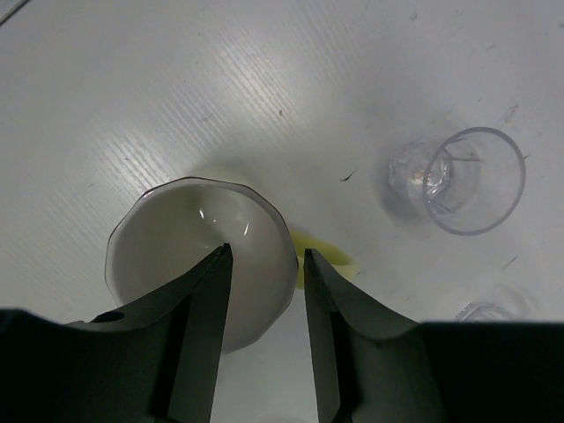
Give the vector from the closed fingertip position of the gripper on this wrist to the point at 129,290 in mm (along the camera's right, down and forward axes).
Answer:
(-61, 16, 2)

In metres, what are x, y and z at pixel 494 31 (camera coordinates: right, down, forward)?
(0.159, -0.135, 0.252)

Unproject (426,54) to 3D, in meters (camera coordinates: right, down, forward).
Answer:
(0.107, -0.117, 0.251)

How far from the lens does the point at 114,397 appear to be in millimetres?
56

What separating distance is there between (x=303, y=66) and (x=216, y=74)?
0.062 meters

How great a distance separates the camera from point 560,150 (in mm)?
278

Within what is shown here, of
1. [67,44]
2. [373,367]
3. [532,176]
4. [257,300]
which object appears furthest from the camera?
[532,176]

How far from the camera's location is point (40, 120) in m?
0.235

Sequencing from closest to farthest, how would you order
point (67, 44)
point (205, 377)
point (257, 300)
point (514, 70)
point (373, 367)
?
point (373, 367)
point (205, 377)
point (257, 300)
point (67, 44)
point (514, 70)

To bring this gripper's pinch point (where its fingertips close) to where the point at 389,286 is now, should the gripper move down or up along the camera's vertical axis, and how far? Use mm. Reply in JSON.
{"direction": "down", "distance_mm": 44}

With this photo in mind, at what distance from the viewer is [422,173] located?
270mm

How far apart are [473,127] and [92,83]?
282 mm

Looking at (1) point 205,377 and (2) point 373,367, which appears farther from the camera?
(1) point 205,377

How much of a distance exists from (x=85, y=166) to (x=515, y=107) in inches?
12.90

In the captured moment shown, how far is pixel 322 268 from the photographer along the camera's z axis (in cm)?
11.5

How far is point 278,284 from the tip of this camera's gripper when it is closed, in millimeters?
21

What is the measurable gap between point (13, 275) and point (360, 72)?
298mm

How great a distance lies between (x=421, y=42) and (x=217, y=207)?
19.0 cm

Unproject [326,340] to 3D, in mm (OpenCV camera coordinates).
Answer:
(10, 29, 79)

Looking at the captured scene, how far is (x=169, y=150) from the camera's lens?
24.8 centimetres

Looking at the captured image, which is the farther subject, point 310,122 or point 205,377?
point 310,122

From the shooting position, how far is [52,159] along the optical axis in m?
0.241

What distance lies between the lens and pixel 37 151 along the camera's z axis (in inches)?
9.41

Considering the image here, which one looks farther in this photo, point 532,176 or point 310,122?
point 532,176

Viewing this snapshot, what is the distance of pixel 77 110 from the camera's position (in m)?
0.236

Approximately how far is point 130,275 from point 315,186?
152 millimetres

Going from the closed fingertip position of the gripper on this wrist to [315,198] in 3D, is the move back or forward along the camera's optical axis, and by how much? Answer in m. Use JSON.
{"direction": "forward", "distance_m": 0.117}
